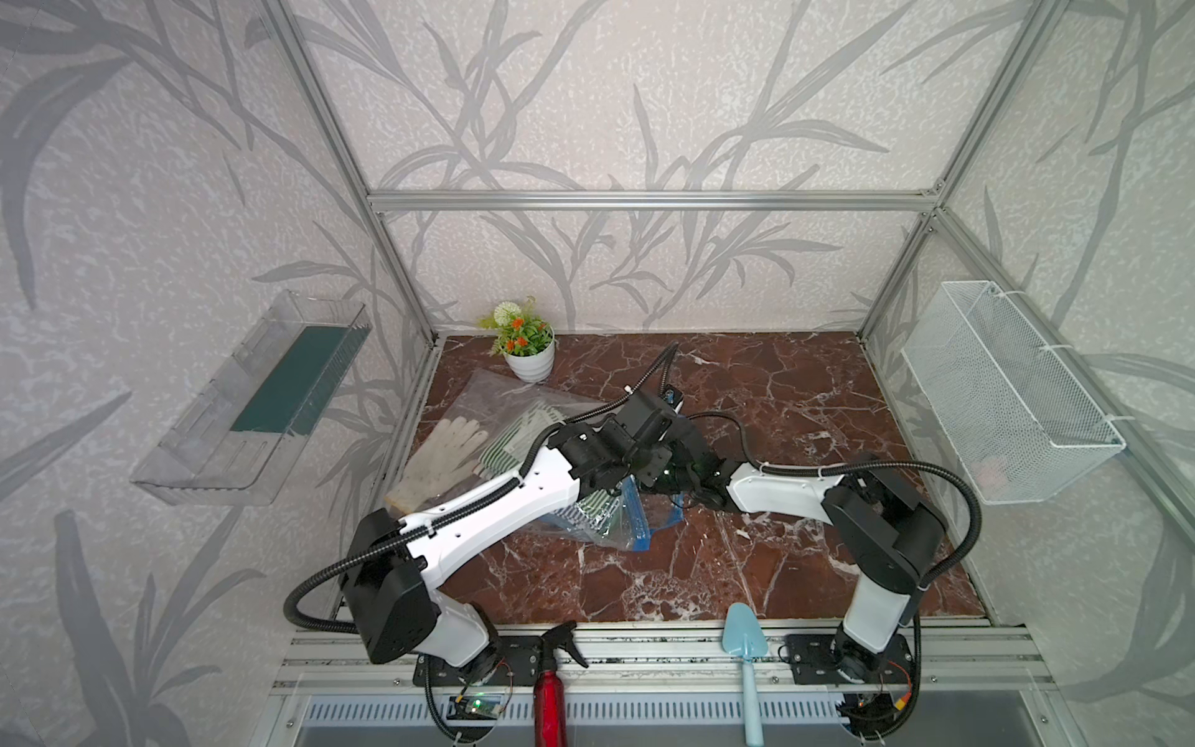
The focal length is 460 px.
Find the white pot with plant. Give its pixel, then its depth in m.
(525, 340), 1.004 m
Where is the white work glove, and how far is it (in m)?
(452, 441), 1.016 m
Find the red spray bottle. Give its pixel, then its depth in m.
(549, 696), 0.695 m
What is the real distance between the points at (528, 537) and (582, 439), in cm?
43.7
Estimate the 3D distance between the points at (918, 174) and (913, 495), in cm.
74.9
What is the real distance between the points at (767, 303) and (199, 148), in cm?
111.9
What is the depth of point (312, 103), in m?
0.79
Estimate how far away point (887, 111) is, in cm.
85.3
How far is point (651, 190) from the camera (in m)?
0.96
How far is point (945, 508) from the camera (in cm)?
96.7
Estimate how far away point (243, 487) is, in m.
0.54
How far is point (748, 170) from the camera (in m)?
0.94
